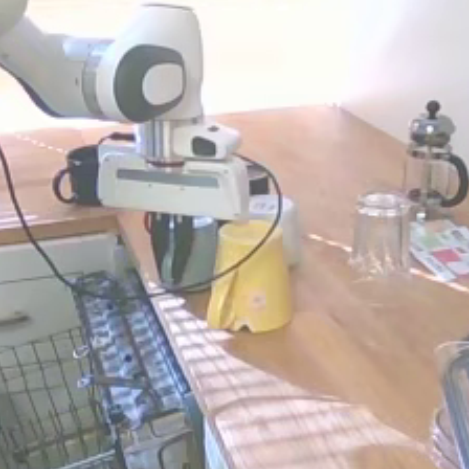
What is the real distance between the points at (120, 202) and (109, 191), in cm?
1.9
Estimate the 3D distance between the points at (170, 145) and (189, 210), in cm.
9.0
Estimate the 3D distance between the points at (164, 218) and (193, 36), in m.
0.231
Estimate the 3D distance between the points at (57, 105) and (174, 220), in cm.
21.2
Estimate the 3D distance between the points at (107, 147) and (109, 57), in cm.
19.7
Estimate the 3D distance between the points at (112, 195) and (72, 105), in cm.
16.9
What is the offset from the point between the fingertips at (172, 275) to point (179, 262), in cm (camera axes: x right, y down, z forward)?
0.7, -1.7, -2.3
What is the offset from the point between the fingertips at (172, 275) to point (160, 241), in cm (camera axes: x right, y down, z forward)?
-1.7, -4.4, -2.0
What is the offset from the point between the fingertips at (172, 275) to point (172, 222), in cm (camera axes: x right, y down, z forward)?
-0.1, -6.8, -3.8
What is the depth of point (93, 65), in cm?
89.3
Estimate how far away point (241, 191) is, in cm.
99.3
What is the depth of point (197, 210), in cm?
101.6
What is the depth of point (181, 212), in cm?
103.7
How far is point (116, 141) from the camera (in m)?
1.060
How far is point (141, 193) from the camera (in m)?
1.046
